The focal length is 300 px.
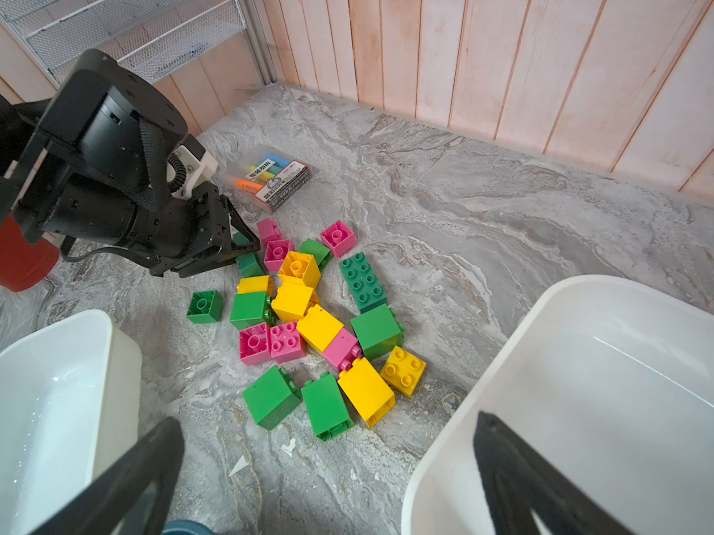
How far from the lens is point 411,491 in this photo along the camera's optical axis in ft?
0.611

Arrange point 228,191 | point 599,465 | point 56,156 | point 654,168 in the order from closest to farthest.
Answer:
point 56,156 → point 599,465 → point 654,168 → point 228,191

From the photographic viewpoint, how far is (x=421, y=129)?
493 millimetres

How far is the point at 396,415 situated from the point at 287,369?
11.5 centimetres

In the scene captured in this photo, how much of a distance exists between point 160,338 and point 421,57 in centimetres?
53.3

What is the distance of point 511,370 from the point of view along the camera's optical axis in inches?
10.14

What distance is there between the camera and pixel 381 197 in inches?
16.68

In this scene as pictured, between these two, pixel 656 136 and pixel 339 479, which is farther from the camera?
pixel 656 136

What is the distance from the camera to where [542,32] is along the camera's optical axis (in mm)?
368

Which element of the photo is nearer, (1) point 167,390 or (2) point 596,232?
(1) point 167,390

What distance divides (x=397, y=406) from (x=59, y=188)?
1.004 feet

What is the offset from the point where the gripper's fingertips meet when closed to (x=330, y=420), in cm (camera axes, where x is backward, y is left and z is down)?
(-15.2, 1.1, 6.9)

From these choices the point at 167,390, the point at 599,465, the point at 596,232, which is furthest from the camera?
the point at 596,232

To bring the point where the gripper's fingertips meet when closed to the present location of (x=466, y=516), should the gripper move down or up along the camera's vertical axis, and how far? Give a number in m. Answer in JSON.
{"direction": "down", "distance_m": 0.118}

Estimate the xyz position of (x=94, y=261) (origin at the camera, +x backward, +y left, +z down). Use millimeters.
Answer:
(-448, 432, -10)

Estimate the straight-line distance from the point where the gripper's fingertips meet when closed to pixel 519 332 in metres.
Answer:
0.186

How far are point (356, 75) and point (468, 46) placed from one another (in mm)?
223

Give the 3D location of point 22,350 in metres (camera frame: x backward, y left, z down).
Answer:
(-0.297, 0.374, 0.087)

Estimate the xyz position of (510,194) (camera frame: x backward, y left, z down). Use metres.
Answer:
(-0.390, -0.186, -0.085)

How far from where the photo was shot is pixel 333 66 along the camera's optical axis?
596 mm

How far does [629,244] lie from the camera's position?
1.085ft

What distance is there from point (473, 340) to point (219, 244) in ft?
0.845

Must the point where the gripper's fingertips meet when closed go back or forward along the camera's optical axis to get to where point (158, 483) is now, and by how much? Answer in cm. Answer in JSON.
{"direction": "back", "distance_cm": 1.9}

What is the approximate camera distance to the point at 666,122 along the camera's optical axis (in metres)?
0.355

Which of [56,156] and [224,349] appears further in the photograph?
[224,349]

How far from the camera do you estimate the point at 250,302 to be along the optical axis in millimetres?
323

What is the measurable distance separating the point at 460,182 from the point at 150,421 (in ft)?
1.488
